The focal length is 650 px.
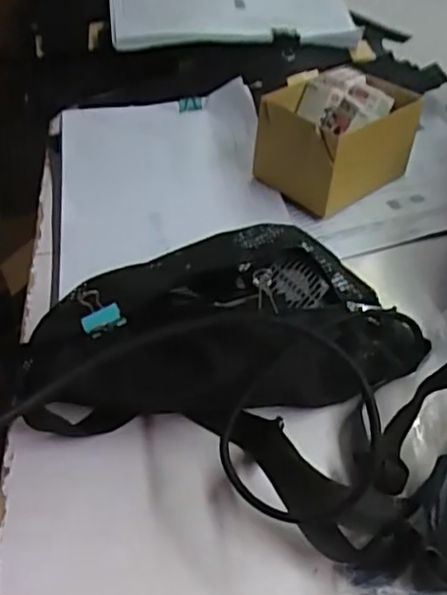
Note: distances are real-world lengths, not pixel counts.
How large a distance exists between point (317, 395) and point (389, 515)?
0.11 meters

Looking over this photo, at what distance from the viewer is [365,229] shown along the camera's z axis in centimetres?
62.8

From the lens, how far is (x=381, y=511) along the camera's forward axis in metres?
0.37

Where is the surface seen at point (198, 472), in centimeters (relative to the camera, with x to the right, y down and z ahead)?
(-1.7, 11.7, 42.8)

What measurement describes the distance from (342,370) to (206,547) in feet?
0.48

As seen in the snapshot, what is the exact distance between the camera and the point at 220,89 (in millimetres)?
768

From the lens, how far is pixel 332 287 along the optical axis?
18.50 inches

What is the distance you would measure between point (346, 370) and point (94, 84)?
0.64 meters

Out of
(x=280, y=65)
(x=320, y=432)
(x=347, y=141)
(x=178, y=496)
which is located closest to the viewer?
(x=178, y=496)

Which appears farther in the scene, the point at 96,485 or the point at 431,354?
the point at 431,354

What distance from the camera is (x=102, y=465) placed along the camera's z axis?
43.5 cm

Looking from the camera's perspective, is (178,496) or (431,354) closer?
(178,496)

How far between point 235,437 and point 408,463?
11.6 cm

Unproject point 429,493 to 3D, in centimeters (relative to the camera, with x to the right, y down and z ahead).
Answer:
(12.7, 12.0, 39.5)

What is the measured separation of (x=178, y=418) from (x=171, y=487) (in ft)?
0.18

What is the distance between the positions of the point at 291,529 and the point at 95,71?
691 mm

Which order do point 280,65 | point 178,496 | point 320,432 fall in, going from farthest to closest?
point 280,65, point 320,432, point 178,496

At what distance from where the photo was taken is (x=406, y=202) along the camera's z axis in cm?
65.8

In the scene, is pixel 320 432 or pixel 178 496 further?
pixel 320 432

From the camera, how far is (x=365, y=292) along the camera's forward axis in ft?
1.60

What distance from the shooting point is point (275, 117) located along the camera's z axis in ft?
2.00

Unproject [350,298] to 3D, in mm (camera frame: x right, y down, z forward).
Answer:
(91, 1, 470)

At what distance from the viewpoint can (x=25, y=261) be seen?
3.662ft
